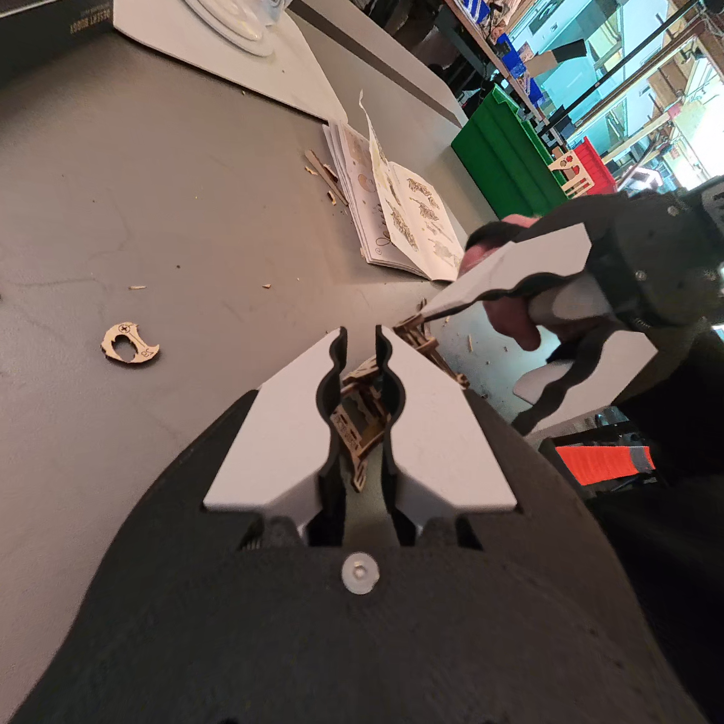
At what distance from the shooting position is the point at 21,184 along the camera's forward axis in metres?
0.123

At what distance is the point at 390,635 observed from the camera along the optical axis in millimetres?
43

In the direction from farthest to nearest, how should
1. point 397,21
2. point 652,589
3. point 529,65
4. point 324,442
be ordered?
point 529,65 → point 397,21 → point 652,589 → point 324,442

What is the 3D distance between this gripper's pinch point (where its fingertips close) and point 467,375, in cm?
16.5

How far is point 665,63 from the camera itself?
15.010ft

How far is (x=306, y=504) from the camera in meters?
0.069

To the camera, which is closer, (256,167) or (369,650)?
(369,650)

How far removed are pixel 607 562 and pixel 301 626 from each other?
0.175 ft

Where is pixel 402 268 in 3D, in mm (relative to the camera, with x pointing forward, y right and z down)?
(275, 36, -84)

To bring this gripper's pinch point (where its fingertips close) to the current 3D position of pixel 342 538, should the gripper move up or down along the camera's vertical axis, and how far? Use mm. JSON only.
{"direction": "down", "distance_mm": 100}

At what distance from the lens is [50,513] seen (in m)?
0.094

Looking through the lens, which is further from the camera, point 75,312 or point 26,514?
point 75,312

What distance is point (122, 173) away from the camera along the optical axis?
0.151 metres

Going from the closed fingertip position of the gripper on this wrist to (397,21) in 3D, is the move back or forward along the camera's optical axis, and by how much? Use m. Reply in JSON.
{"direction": "forward", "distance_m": 2.086}

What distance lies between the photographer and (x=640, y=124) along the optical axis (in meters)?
4.874

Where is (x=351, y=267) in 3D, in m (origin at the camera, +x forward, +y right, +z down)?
(0.237, -0.008, -0.074)

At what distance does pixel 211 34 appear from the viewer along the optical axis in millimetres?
236

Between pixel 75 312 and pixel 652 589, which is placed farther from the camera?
pixel 652 589

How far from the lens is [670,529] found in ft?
0.695

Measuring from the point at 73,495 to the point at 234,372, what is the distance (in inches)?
2.73

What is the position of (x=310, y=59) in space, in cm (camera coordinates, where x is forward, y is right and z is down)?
(33.0, -5.6, -32.9)

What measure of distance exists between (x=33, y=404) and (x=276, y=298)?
11.1 cm

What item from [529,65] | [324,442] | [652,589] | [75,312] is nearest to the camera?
[324,442]

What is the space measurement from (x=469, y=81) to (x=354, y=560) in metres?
3.837

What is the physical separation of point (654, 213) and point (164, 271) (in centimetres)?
25.3

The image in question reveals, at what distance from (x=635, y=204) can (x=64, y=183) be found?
0.909 feet

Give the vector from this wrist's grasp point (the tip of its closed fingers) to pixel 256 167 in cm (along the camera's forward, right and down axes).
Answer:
(6.3, -7.5, -12.2)
